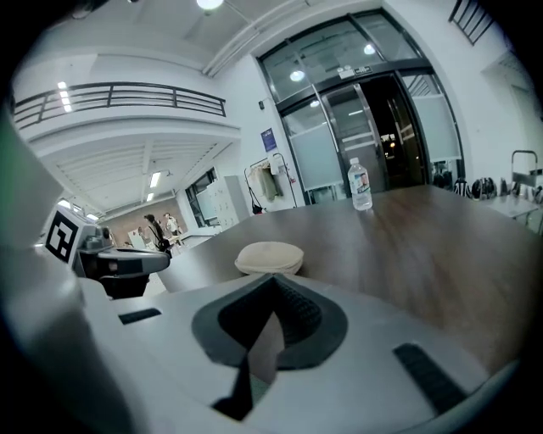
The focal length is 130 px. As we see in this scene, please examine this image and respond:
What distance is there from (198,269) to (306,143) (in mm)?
2838

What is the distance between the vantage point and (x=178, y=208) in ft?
20.508

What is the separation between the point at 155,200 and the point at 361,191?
26.083 ft

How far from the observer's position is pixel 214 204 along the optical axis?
3.605 m

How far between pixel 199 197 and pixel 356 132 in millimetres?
6371

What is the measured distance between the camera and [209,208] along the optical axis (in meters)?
5.445

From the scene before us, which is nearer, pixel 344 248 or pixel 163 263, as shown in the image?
pixel 163 263

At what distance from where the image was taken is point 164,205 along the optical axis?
18.372ft

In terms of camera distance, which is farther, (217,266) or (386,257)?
(217,266)

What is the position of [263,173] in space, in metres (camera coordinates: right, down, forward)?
(-0.198, -0.775, 2.361)

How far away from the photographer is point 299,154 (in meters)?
2.624

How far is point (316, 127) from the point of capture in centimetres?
223.2

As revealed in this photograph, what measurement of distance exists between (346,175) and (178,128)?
319.8 cm

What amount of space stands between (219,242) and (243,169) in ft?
9.527

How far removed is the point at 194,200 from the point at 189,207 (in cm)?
66.3

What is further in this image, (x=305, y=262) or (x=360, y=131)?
(x=360, y=131)

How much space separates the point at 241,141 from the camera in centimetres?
289.6

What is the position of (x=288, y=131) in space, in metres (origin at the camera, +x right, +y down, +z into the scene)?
(0.336, -1.845, 2.568)

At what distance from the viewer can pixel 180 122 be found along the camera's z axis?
1702 mm

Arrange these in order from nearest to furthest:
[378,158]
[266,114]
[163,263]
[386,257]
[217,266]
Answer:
[163,263]
[386,257]
[217,266]
[378,158]
[266,114]

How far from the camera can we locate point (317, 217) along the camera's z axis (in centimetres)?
53.0

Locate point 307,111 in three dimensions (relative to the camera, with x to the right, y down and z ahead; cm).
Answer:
(70.0, -213.6, 219.6)

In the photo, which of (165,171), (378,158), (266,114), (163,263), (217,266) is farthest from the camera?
(165,171)
